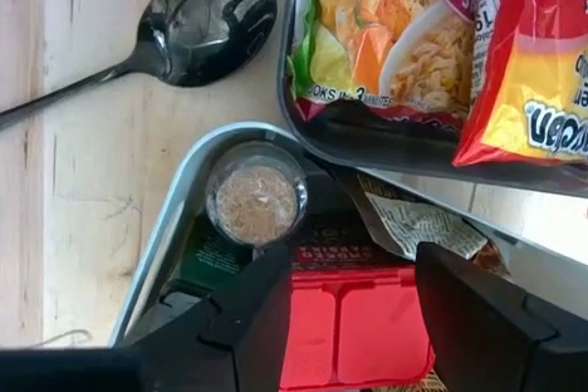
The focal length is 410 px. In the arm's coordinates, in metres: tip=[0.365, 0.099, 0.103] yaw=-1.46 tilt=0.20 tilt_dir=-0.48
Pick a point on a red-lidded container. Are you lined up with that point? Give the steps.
Red-lidded container: pixel (357, 343)
Where the gripper would land: (319, 191)
Gap right in the image ≈ 0.006 m
Gap up in the image ≈ -0.041 m
Image right, in the arm's axes = (cos(yaw), sin(yaw)) = (cos(-1.46), sin(-1.46)) = (0.111, -0.994)
Image up, in the arm's axes = (-sin(yaw), cos(yaw)) = (0.994, 0.111)
Move = gap right × image right + gap up × image up = 0.006 × (0.111, -0.994) + (-0.041) × (0.994, 0.111) = (-0.040, -0.011) m
Goal = tip + move = (0.365, 0.099) + (-0.040, -0.011) = (0.325, 0.088) m
Distance to move = √((-0.040)² + (-0.011)²) = 0.041 m
Lined up (within 0.02 m)? 0.041 ≥ 0.02, so no
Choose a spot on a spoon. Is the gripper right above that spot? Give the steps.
Spoon: pixel (206, 21)
Where the gripper would land: (319, 191)
Gap right in the image ≈ -0.050 m
Gap up in the image ≈ 0.076 m
Image right, in the arm's axes = (cos(yaw), sin(yaw)) = (cos(-1.46), sin(-1.46)) = (0.111, -0.994)
Image up, in the arm's axes = (-sin(yaw), cos(yaw)) = (0.994, 0.111)
Move = gap right × image right + gap up × image up = -0.050 × (0.111, -0.994) + 0.076 × (0.994, 0.111) = (0.070, 0.058) m
Goal = tip + move = (0.365, 0.099) + (0.070, 0.058) = (0.435, 0.157) m
Distance to move = √(0.070² + 0.058²) = 0.091 m
Lined up (within 0.02 m)? 0.091 ≥ 0.02, so no
